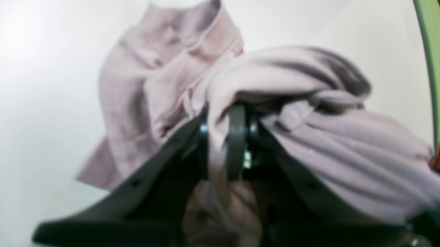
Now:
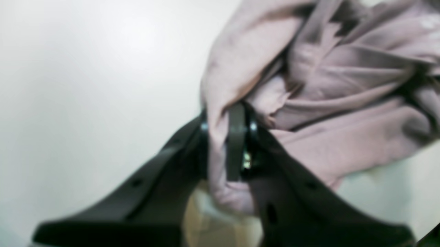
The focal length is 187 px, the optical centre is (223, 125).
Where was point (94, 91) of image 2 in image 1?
out of view
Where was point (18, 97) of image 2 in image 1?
out of view
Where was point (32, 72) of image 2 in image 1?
out of view
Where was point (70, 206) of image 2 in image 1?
out of view
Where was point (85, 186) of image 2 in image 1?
out of view
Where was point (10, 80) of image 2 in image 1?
out of view
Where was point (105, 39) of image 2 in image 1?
out of view
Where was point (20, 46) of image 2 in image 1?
out of view
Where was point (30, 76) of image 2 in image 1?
out of view
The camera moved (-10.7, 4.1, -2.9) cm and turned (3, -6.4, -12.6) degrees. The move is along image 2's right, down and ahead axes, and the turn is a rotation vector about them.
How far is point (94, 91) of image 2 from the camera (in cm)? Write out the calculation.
Match in image 1: out of view, so can't triangulate
Depth ≈ 11.4 cm
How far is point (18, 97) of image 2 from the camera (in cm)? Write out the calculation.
Match in image 1: out of view, so can't triangulate
Depth ≈ 10.3 cm
